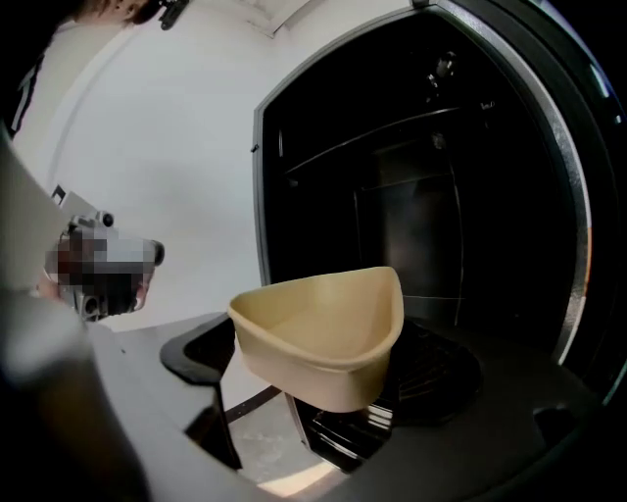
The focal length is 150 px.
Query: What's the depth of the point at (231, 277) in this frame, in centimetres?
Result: ~52.3 cm
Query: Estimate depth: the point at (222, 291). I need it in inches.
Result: ~19.4 in
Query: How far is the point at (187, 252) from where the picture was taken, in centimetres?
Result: ~41.5 cm
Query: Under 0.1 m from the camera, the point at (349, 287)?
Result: No
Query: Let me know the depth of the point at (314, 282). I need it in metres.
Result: ~0.185 m
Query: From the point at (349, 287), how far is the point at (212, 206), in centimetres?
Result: ~55.7 cm
